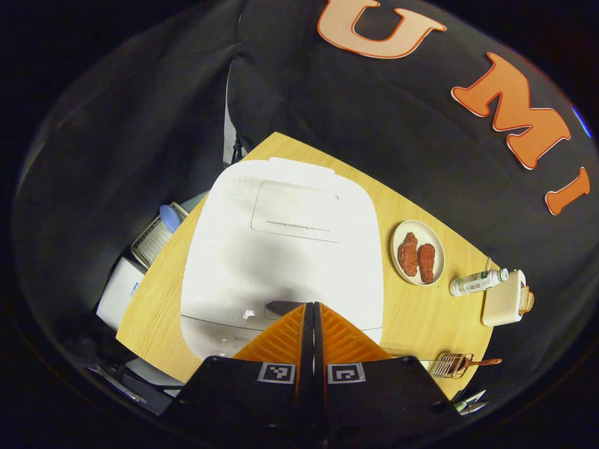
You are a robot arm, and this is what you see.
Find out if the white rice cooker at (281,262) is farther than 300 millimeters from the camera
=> no
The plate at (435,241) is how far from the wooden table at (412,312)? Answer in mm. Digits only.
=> 262
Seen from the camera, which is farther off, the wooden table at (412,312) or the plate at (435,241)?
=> plate
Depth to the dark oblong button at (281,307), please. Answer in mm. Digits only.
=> 183
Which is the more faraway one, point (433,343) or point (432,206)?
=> point (432,206)
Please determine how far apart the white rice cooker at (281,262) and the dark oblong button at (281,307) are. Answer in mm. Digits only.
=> 57
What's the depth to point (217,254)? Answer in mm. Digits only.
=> 200
